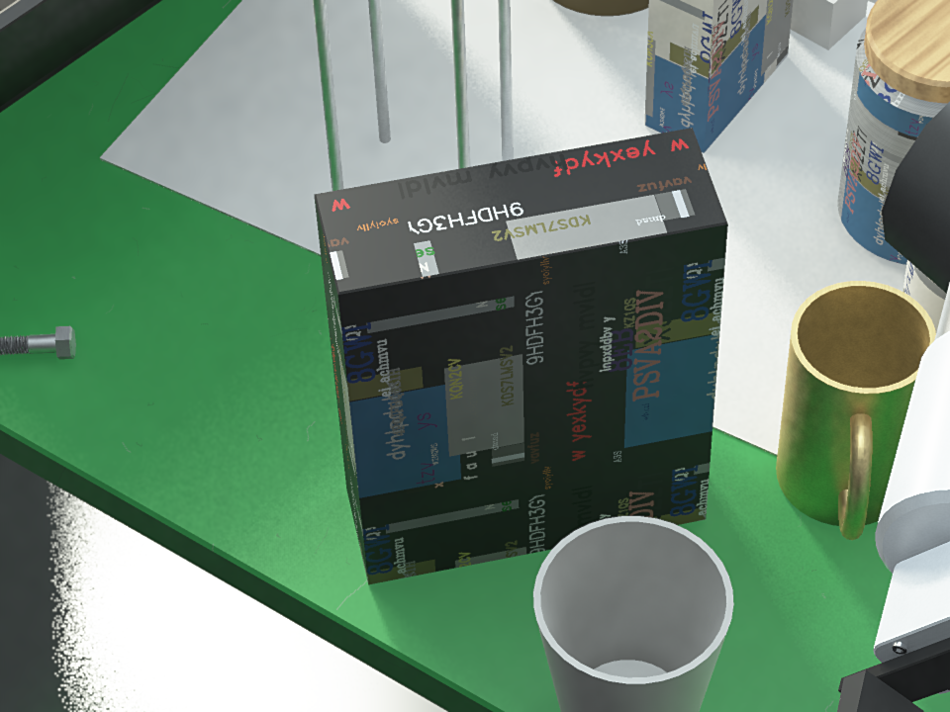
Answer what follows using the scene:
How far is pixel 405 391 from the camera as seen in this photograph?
1.132 meters

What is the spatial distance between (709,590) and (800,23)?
0.436m

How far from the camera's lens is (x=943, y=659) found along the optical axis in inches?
32.09

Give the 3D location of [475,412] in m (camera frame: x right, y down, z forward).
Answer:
(0.000, 0.025, 1.155)

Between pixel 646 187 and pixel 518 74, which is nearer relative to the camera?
pixel 646 187

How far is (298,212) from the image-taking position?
1.391 metres

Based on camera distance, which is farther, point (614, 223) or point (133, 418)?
point (133, 418)

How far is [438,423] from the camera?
1.155m

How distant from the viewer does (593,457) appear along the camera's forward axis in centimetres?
120.0

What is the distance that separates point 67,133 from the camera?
143.4 cm

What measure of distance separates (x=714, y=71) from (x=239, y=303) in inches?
10.91

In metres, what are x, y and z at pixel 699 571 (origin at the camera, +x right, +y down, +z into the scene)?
(0.099, 0.095, 1.143)

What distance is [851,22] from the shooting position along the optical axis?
1.461 m

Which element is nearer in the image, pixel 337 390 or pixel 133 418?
pixel 337 390

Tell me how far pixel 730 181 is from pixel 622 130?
69 millimetres

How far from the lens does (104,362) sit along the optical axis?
133.2cm

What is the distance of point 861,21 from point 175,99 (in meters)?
0.388
